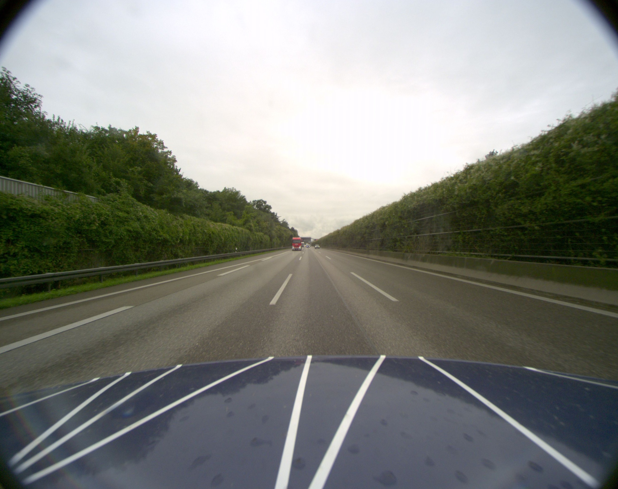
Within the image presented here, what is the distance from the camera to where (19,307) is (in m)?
6.51

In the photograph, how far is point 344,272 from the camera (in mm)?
12818

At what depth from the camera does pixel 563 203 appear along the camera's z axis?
5718 millimetres

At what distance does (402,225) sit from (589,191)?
10707 mm

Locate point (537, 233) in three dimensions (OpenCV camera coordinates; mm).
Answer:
(6548, -379, 6266)

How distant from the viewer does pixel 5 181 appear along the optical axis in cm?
824

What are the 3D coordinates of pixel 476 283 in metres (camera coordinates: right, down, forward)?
(6.16, 1.34, 8.02)

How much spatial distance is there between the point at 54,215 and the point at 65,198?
1787 mm

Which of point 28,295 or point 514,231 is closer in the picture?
point 514,231

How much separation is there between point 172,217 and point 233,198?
4588 cm

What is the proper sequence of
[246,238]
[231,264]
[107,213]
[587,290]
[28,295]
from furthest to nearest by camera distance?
[246,238]
[231,264]
[107,213]
[28,295]
[587,290]

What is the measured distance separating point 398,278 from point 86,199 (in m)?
16.0

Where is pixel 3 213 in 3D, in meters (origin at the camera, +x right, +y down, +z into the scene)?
(-10.59, -1.16, 7.50)

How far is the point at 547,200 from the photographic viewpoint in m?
6.07

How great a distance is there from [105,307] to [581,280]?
12.6 m

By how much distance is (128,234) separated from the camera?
1260 cm

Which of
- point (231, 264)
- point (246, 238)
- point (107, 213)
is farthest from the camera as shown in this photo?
point (246, 238)

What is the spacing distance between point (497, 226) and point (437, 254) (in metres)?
3.84

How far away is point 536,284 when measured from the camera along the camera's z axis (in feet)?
20.1

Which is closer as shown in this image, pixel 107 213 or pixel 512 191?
pixel 512 191

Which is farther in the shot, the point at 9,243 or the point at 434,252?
the point at 434,252

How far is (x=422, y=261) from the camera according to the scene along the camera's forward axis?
12.4 meters

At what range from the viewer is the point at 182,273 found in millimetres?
14632
